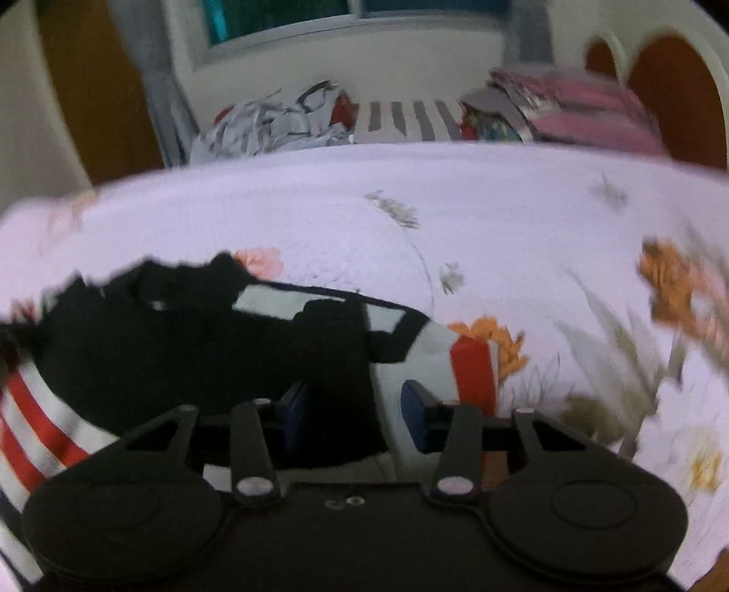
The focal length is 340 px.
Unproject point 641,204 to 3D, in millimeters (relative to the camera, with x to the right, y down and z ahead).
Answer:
(303, -114, 257)

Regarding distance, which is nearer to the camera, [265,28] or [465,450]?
[465,450]

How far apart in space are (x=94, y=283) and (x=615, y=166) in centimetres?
62.2

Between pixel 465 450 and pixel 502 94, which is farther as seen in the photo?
pixel 502 94

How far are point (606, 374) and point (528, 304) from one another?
0.231 ft

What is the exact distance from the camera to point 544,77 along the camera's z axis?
2.228ft

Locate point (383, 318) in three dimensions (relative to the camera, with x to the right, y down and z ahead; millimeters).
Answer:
(14, 5, 198)

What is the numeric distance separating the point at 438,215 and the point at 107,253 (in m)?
0.361

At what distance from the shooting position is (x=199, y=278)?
0.244 metres

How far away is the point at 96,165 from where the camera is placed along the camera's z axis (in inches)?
68.03

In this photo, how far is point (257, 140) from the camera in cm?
106.1

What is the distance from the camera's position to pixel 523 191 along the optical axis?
0.933ft

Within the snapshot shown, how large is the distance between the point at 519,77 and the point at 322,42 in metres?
1.041

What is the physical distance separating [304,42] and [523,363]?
1.787 m

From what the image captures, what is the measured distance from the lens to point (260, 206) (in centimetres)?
31.5

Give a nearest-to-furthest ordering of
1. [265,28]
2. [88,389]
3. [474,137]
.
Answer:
[88,389] < [474,137] < [265,28]

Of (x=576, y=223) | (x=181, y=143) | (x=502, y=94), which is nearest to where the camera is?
(x=576, y=223)

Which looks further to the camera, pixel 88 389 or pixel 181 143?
pixel 181 143

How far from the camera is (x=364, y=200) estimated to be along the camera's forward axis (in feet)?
0.978

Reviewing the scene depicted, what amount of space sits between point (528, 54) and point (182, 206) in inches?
67.44

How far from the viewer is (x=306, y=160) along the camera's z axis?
37.1cm

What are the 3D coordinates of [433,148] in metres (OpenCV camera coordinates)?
(0.085, -0.187, 0.355)

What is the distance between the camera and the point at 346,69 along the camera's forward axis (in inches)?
53.86
